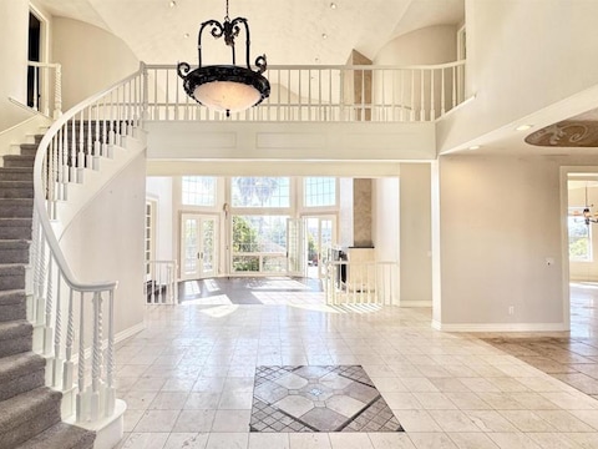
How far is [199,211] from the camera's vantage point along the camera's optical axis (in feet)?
35.6

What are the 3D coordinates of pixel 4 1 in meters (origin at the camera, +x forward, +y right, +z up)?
(4.26, -3.76, 2.84)

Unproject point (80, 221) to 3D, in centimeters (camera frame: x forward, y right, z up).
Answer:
(364, -235, 3)

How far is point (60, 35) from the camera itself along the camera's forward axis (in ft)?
21.6

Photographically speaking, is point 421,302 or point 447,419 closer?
point 447,419

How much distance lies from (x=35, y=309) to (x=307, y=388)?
231 cm

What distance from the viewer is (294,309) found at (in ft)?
21.1

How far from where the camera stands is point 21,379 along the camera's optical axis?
1.99 metres

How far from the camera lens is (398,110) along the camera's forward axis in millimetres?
6667

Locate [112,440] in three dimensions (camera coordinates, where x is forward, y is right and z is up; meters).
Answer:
(2.25, -1.23, -1.42)

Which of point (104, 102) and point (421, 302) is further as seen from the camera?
point (421, 302)

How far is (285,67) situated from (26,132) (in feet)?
12.0

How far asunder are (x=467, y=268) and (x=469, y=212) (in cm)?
80

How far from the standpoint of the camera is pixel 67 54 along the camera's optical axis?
6611 millimetres

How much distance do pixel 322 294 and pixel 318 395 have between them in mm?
4939

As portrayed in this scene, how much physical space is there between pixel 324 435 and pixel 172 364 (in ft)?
6.33

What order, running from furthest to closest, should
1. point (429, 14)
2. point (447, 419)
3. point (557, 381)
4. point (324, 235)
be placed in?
point (324, 235)
point (429, 14)
point (557, 381)
point (447, 419)

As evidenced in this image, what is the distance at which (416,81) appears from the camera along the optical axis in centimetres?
656

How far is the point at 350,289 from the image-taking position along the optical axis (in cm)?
801

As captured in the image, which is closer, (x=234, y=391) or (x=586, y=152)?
(x=234, y=391)

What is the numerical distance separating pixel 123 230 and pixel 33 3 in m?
4.89

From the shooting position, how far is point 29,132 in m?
4.57

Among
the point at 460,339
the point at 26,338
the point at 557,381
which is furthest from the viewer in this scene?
the point at 460,339
